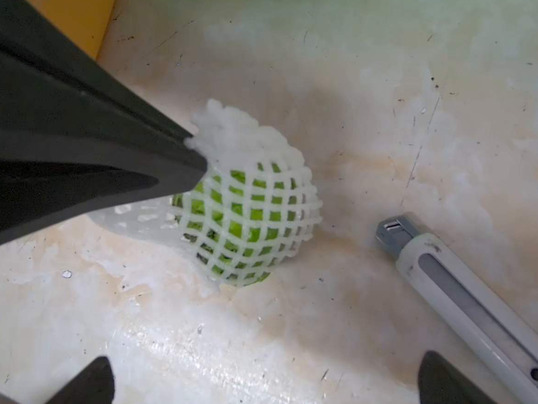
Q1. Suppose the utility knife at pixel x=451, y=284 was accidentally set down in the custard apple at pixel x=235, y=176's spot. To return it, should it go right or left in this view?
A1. Right

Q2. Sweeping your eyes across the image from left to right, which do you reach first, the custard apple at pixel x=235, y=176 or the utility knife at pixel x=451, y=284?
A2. The custard apple

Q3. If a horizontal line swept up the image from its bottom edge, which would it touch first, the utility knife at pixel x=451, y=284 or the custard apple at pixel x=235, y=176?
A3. The utility knife

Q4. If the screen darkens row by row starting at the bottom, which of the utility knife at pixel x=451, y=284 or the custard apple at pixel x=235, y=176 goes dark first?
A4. The utility knife

